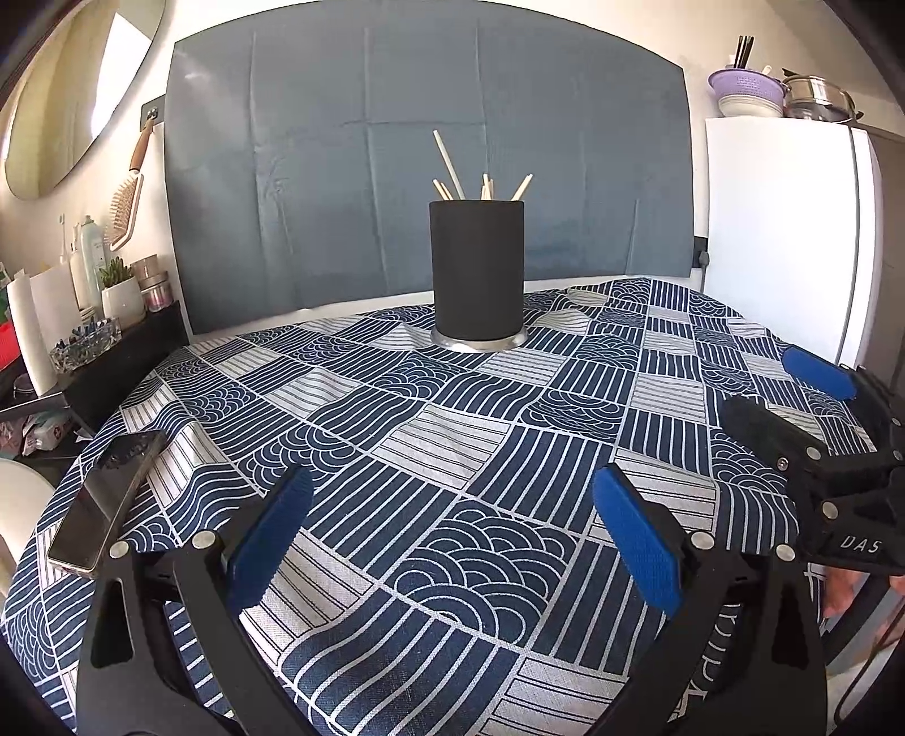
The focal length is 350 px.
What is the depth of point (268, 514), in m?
0.08
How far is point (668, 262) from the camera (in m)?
0.72
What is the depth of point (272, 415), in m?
0.27
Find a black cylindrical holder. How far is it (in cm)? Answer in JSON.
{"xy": [475, 236], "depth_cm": 32.5}
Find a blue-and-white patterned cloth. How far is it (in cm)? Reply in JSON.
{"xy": [451, 589], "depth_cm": 13.7}
